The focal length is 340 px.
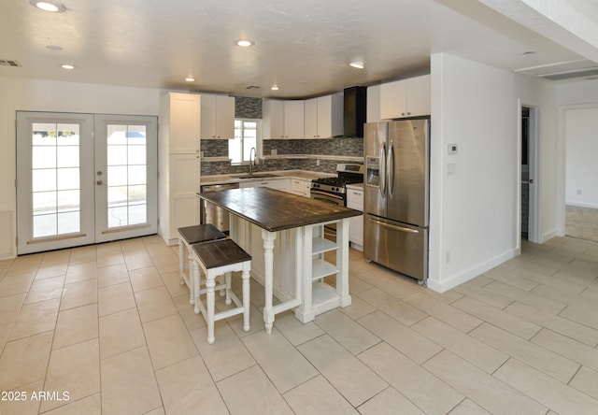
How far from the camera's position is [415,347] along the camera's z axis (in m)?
2.59

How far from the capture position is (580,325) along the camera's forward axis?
2.89 meters

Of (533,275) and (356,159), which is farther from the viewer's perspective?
(356,159)

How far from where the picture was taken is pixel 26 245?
15.5 feet

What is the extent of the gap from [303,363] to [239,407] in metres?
0.57

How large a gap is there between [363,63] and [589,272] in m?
3.66

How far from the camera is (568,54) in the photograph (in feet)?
10.8

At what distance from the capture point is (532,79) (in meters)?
4.61

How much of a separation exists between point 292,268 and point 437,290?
161cm

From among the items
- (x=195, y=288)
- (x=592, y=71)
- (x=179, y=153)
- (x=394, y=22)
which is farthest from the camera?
(x=179, y=153)

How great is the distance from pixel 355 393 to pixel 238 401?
72 centimetres

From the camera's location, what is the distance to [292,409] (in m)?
1.97

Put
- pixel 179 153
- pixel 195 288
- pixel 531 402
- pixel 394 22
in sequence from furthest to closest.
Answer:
pixel 179 153 > pixel 195 288 > pixel 394 22 > pixel 531 402

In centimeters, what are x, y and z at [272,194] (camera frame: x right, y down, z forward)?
(-31, -14, 390)

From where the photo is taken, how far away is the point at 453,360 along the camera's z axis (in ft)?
7.97

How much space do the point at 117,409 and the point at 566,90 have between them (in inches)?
265

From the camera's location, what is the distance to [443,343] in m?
2.64

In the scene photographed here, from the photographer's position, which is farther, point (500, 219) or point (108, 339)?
point (500, 219)

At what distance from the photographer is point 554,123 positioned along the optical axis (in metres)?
5.29

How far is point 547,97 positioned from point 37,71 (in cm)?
691

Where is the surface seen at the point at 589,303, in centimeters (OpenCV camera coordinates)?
(282, 93, 330)

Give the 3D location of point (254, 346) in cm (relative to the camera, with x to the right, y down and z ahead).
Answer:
(-34, 107, 261)

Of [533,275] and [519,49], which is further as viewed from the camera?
[533,275]
